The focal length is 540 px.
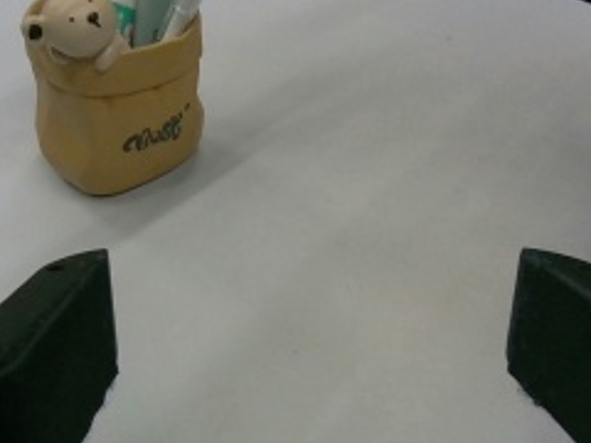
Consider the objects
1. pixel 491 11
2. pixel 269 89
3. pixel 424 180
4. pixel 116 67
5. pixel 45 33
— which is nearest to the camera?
pixel 45 33

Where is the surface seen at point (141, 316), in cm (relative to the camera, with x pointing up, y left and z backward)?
(-4.1, 6.6, -22.5)

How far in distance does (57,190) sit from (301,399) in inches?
6.30

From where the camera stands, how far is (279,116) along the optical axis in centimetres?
32.9

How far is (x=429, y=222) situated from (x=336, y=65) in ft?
0.481

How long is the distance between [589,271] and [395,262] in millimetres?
178

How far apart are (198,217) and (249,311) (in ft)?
0.196

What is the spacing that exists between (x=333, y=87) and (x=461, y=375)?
20.6cm

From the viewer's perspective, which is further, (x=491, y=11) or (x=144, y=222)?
(x=491, y=11)

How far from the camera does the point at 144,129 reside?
247 millimetres

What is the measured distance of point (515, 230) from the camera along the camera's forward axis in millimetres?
293

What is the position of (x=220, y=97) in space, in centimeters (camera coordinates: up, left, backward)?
(7.7, 4.7, -33.5)

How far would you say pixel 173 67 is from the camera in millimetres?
238

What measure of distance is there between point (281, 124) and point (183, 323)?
0.148 m

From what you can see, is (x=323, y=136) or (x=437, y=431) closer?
(x=437, y=431)

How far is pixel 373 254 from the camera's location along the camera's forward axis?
267 mm

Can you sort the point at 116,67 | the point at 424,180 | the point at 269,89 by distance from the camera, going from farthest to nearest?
the point at 269,89 > the point at 424,180 > the point at 116,67

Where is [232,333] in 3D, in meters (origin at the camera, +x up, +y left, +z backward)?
(-0.048, 0.027, -0.226)

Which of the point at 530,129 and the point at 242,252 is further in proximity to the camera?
the point at 530,129

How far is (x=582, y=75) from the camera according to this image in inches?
16.11

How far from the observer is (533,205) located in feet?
1.011

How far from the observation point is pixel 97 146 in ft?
0.792

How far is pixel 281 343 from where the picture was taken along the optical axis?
0.226 m
